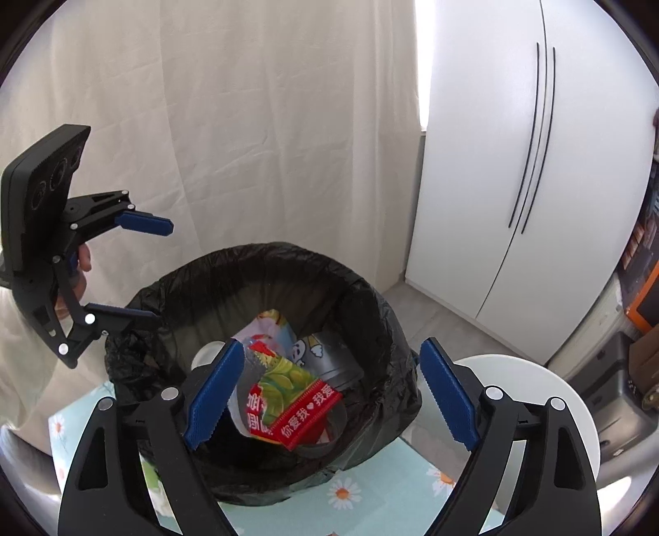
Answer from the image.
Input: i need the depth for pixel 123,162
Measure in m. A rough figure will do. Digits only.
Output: 0.34
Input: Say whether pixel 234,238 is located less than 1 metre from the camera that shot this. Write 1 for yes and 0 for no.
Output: 1
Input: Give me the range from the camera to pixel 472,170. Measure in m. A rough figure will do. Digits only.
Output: 0.86
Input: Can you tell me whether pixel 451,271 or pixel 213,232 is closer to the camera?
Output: pixel 213,232
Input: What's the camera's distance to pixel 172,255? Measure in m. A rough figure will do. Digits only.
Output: 0.51
